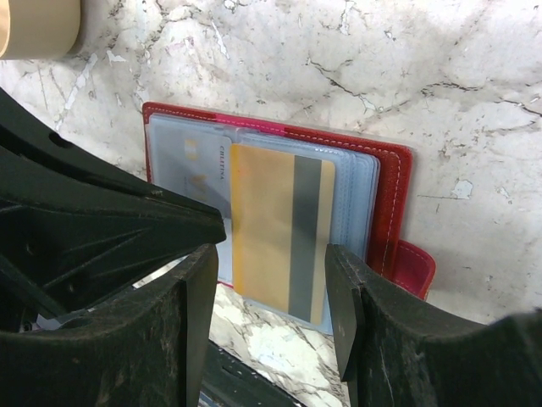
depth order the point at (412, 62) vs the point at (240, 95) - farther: point at (240, 95)
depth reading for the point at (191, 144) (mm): 197
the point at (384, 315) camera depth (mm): 76
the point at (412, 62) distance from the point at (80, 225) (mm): 142
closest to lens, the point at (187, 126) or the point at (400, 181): point at (400, 181)
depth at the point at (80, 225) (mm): 149
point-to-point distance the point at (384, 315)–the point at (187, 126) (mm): 151
